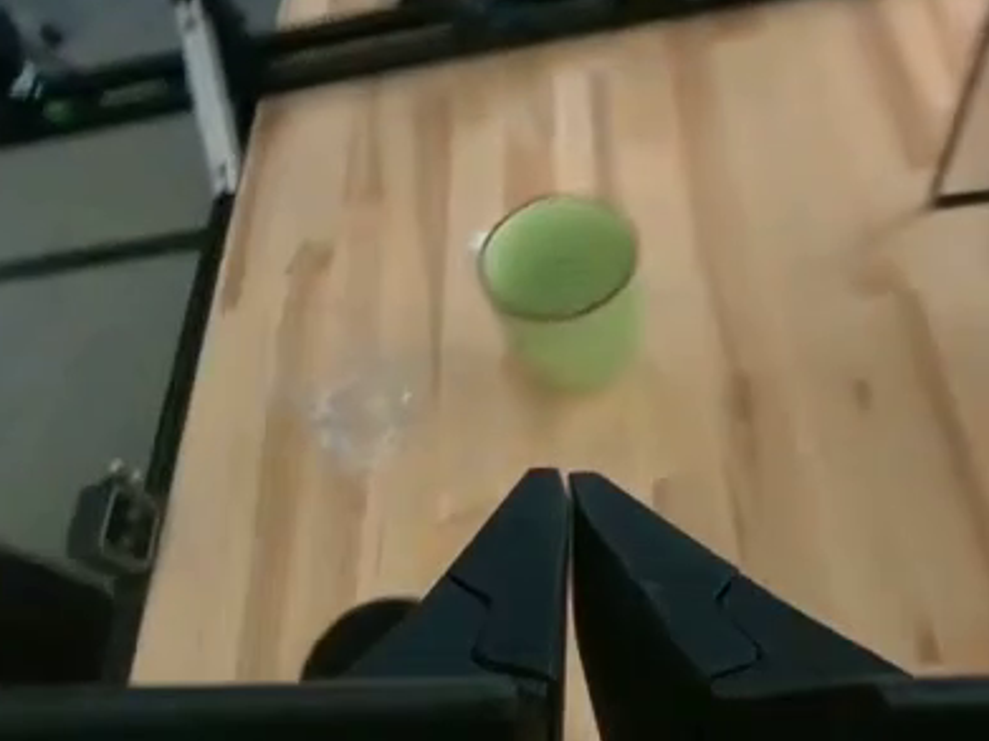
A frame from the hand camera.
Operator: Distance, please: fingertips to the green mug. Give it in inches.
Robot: Around 14.9 inches.
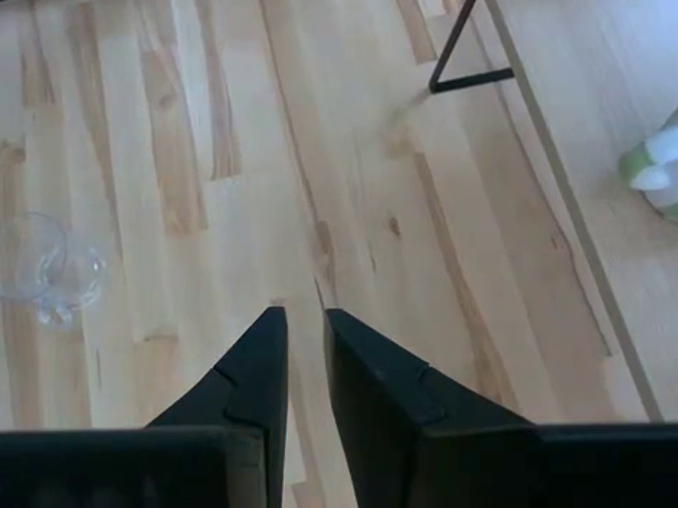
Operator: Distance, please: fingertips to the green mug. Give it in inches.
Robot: Around 10.2 inches.
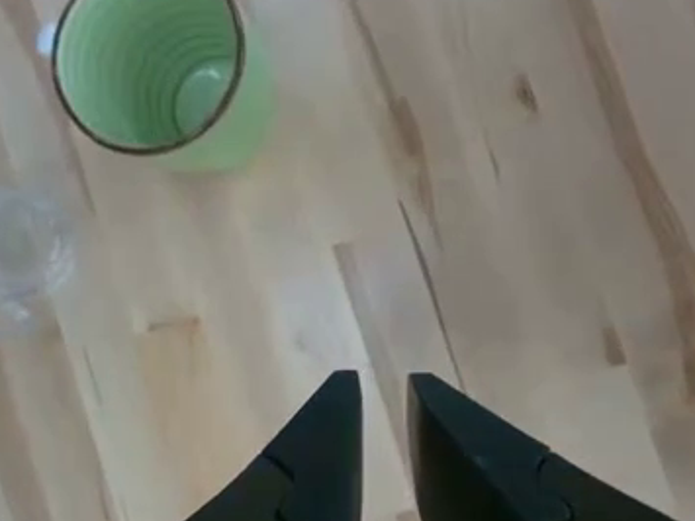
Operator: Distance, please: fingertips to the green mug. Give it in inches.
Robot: Around 10.2 inches.
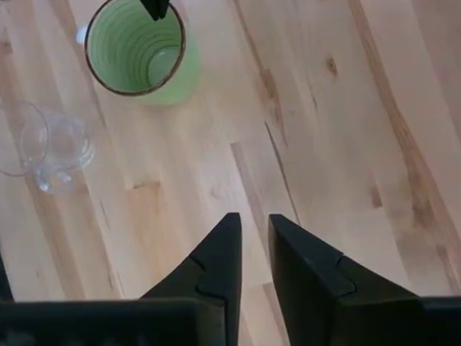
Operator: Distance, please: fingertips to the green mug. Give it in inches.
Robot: Around 11.2 inches.
